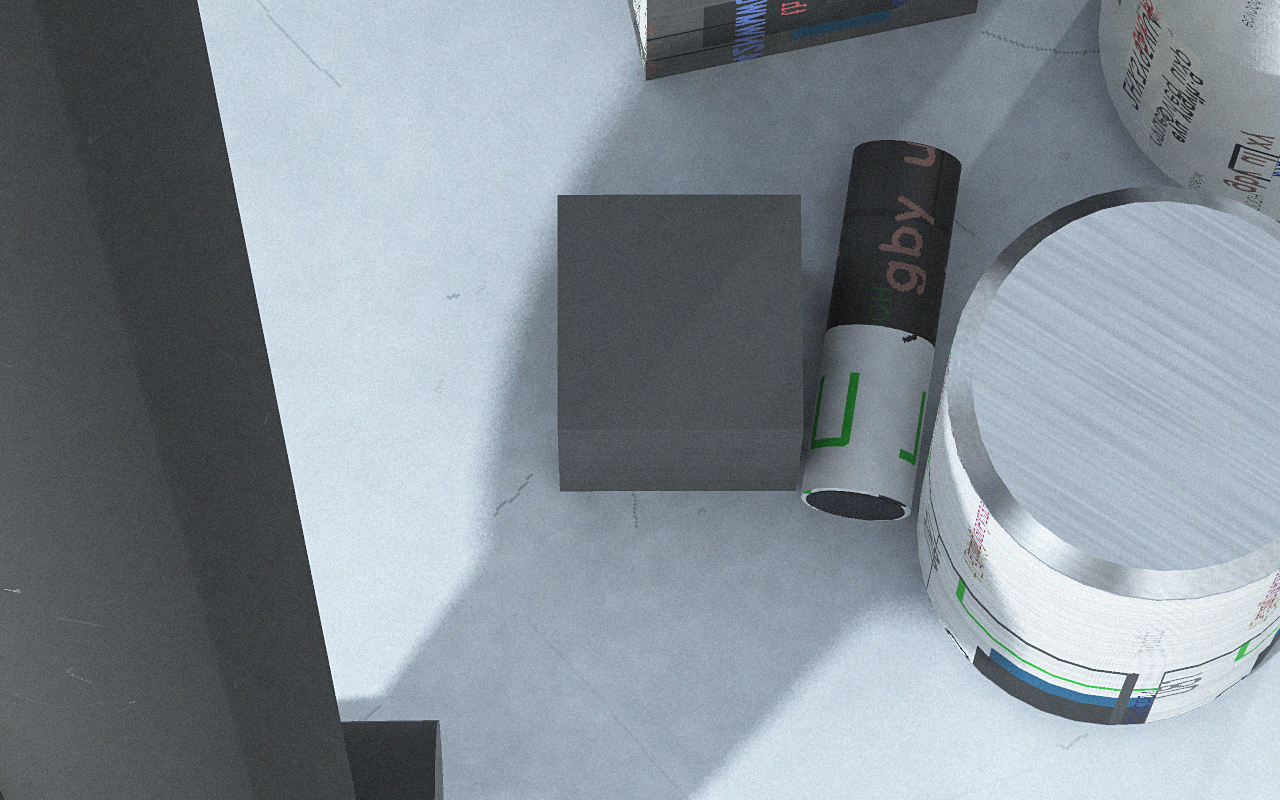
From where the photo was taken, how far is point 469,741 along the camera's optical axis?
1063 millimetres

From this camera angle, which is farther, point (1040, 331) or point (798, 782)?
point (798, 782)

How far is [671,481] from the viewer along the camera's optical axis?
1.07 m

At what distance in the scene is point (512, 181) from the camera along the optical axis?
3.586 feet

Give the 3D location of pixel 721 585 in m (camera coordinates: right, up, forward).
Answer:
(0.015, -0.035, 1.072)

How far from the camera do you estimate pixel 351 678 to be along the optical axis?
1.07m

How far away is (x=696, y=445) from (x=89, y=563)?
0.43 m

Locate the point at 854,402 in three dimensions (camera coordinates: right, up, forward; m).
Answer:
(0.040, 0.000, 1.060)

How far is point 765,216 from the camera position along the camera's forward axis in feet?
3.42

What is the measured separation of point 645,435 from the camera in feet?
3.40

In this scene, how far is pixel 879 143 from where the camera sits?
107.5 centimetres

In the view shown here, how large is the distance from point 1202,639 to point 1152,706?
0.05m

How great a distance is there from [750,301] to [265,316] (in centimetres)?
10.3

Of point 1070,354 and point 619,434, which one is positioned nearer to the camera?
point 1070,354

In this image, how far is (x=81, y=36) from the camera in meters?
0.48

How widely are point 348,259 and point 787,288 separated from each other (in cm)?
9.7

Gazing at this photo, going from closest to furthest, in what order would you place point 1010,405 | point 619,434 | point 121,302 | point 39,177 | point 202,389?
1. point 39,177
2. point 121,302
3. point 202,389
4. point 1010,405
5. point 619,434
